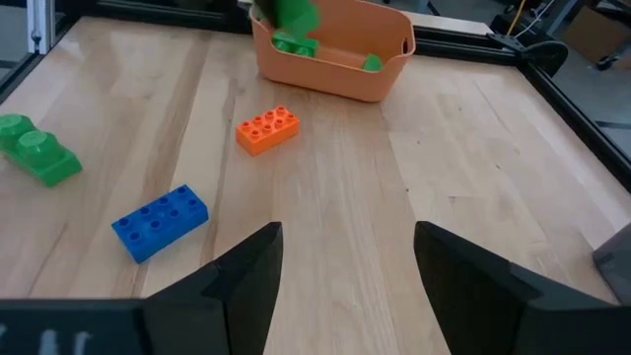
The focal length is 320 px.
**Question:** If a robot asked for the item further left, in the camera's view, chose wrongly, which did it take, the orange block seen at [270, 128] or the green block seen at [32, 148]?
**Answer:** the orange block

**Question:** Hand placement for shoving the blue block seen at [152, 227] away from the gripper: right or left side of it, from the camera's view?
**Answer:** right

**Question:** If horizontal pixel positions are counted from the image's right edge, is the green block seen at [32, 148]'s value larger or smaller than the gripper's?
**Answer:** larger

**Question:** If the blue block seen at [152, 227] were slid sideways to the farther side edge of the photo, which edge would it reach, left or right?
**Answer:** right

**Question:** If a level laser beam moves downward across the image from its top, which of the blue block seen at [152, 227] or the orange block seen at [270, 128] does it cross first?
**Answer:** the orange block

